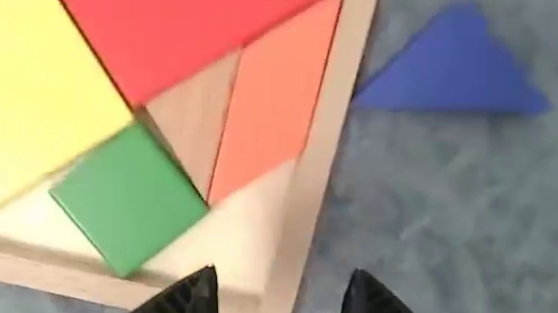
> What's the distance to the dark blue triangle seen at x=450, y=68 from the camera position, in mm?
approximately 149 millimeters
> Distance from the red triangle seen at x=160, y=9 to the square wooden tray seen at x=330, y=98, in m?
approximately 0.058 meters
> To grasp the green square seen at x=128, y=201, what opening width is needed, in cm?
approximately 3.7 centimeters
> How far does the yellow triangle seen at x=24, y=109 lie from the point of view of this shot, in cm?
approximately 14.7 centimeters
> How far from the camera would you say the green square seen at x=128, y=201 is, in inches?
approximately 6.0 inches
